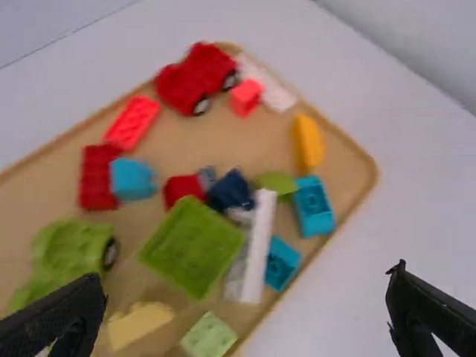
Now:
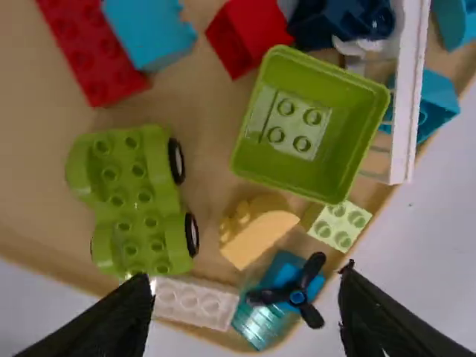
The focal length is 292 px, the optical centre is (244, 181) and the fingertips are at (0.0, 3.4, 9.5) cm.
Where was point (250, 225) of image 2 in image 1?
[137, 311]
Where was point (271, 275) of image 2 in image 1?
out of view
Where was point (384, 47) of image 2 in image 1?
[248, 215]
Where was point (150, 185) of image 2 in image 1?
[83, 262]
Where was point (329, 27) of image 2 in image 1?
[217, 196]
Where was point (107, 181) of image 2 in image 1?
[57, 252]
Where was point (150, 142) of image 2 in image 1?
[99, 234]
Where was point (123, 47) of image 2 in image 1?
[111, 181]
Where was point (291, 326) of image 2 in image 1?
out of view
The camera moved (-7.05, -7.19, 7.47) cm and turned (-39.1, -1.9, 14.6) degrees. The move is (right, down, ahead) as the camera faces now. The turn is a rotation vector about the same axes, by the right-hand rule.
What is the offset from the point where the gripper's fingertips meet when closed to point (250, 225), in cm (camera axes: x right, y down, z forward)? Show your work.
Match in image 1: (137, 311)
Lens distortion: small
With the camera's turn undone = (137, 311) rotated by (39.1, 1.9, -14.6) degrees = (164, 124)
Disparity in y = 124 − 225 = -101 px
Pixels from centre = 124 − 181 = -57 px
Depth = (focal length × move down − pixels from centre × move ahead) / disparity = (292 × (-7.19) − (-57) × 7.47) / (-101) = (-2099.48 − (-425.79)) / (-101) = -1673.69 / (-101) = 16.6 cm
Right of the camera = (x − centre x) × depth / focal length = (250 − 244) × 16.6 / 292 = 0.3 cm
Down from the camera = (y − centre y) × depth / focal length = (225 − 181) × 16.6 / 292 = 2.5 cm
From the fingertips = (right, down, depth) − fingertips = (0.3, 2.5, 16.6) − (0.0, 3.4, 9.5) = (0.3, -0.9, 7.1) cm
If I closed now, would that point be between the fingertips? no
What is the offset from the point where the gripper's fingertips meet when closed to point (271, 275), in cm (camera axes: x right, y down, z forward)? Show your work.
Match in image 1: out of view, so can't triangulate
Depth by eye ≈ 20.1 cm
Right of the camera = (x − centre x) × depth / focal length = (271 − 244) × 20.1 / 292 = 1.9 cm
Down from the camera = (y − centre y) × depth / focal length = (275 − 181) × 20.1 / 292 = 6.5 cm
From the fingertips = (right, down, depth) − fingertips = (1.9, 6.5, 20.1) − (0.0, 3.4, 9.5) = (1.9, 3.1, 10.6) cm
If I closed now, would that point be between the fingertips? no
